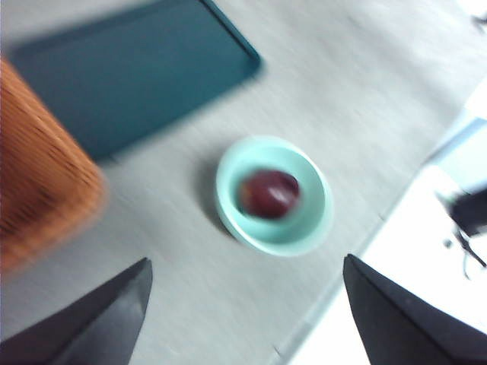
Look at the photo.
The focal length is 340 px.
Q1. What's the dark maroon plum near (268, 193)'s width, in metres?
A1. 0.063

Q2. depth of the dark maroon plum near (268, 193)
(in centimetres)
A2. 33.6

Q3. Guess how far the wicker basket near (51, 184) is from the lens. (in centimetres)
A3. 29.3

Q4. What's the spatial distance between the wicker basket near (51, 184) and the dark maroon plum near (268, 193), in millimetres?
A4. 191

